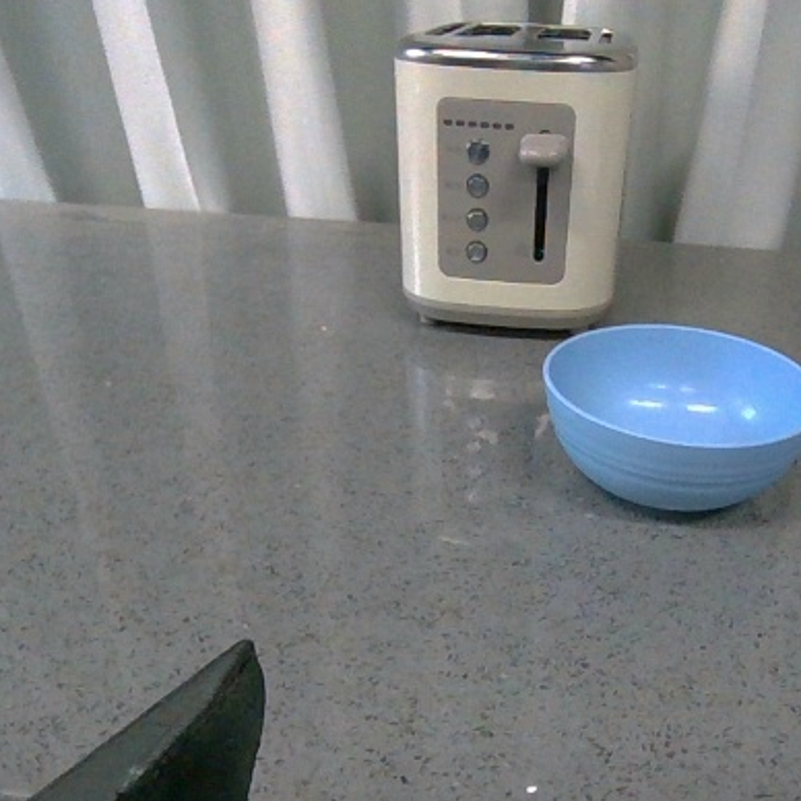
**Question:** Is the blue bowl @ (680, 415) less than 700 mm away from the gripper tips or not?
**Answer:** Yep

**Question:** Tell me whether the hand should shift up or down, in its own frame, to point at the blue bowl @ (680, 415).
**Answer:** Down

